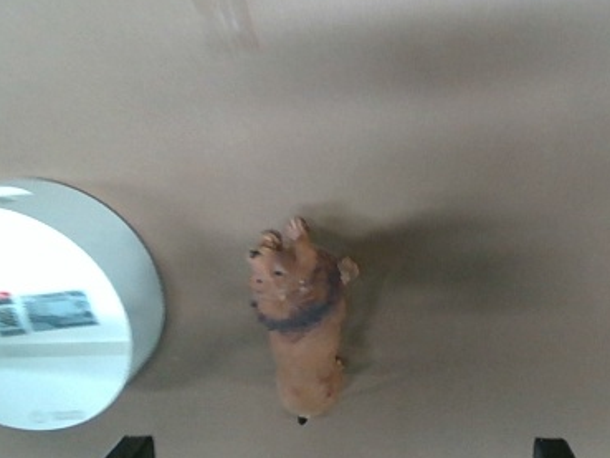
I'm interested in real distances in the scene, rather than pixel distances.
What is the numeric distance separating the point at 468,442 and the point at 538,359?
0.06 metres

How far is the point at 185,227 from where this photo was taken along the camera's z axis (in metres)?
0.31

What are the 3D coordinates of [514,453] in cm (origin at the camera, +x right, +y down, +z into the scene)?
(10.8, 11.6, 32.2)

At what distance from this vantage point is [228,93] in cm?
28.1

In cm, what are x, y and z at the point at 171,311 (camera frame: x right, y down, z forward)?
(-6.6, 4.1, 33.1)

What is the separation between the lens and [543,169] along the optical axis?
264mm

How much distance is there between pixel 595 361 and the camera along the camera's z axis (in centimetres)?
29.3

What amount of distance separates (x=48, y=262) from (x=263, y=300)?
0.11 metres

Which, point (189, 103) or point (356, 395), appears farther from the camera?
point (356, 395)

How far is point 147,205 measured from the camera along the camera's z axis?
0.31 meters

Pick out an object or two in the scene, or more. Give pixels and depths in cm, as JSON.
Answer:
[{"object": "lion statue", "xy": [301, 336], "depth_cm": 24.7}]

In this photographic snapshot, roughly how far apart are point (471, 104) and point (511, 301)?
0.311ft

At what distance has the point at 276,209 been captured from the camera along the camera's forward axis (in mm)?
297

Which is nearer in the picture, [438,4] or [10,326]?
[438,4]

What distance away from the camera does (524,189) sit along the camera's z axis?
0.881 feet

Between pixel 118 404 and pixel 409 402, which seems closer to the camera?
pixel 409 402

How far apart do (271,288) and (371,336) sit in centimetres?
9.8

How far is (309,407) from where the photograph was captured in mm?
277
